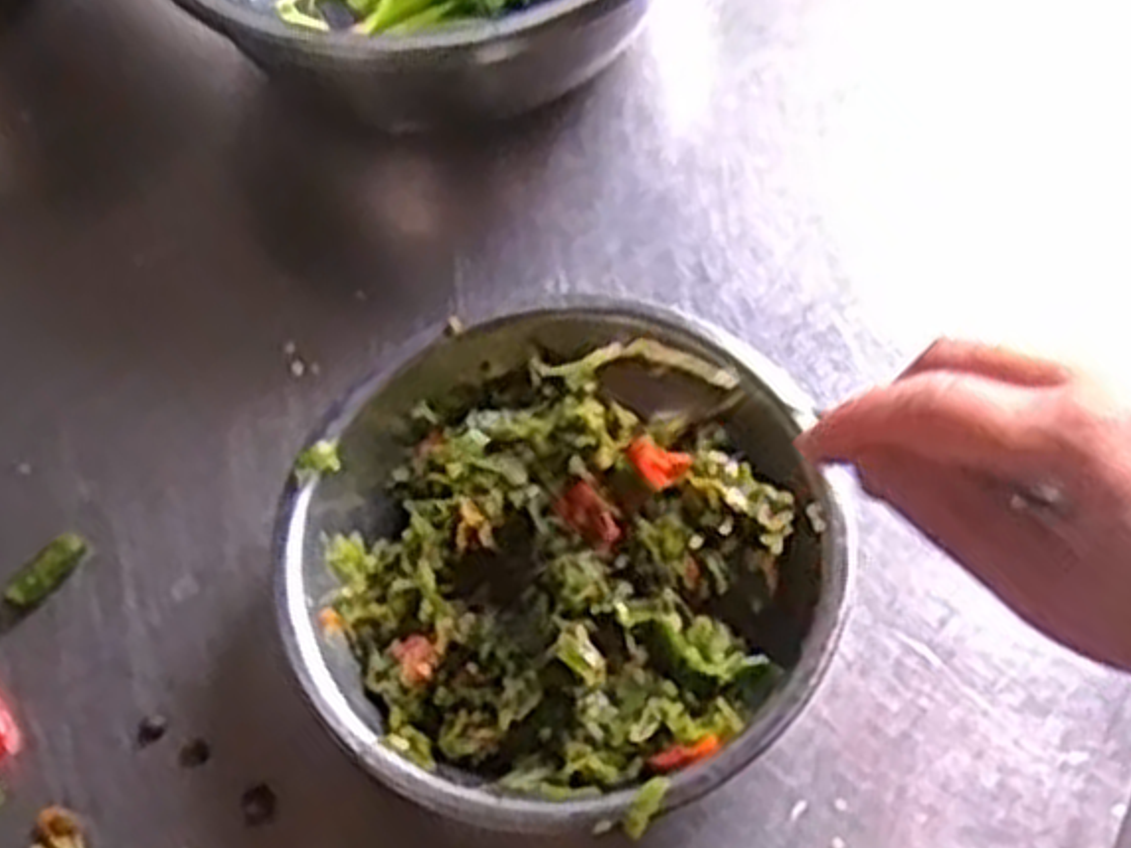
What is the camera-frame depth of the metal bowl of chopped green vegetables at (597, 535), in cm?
52.3
